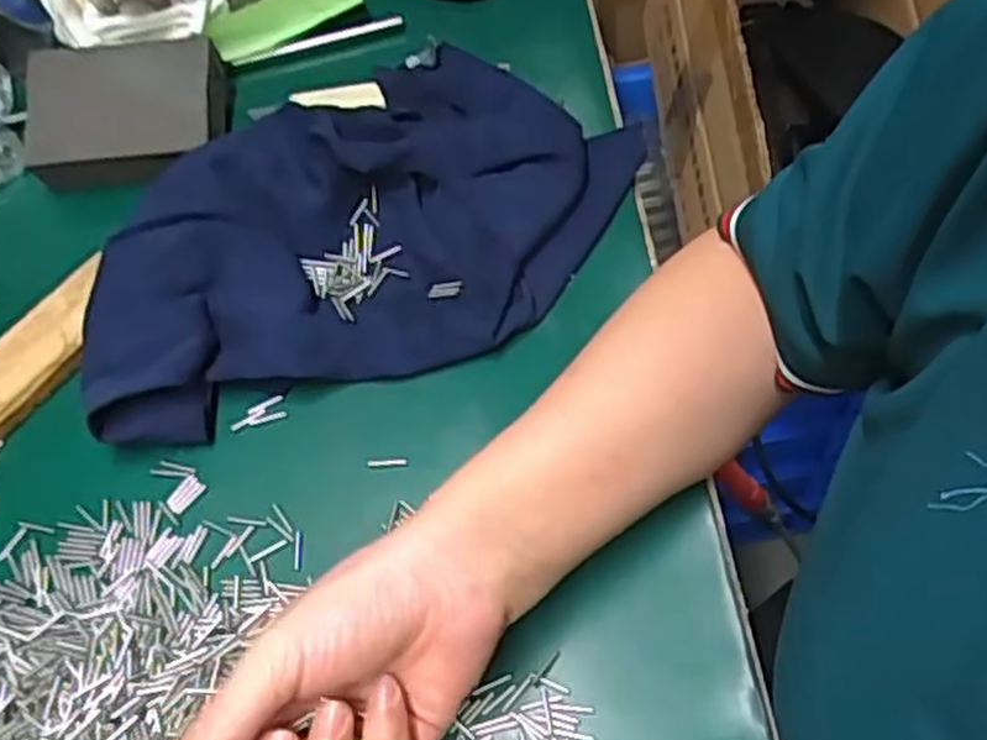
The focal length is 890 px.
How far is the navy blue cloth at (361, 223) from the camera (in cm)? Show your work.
Edge pixels: (81, 350), (641, 134)
True size ~ 30.4 cm
Size in pixels = sqrt((641 - 81)**2 + (350 - 134)**2) = 600 px
Distance = focal length * true size / size in pixels = 890 * 30.4 / 600 = 45.1 cm
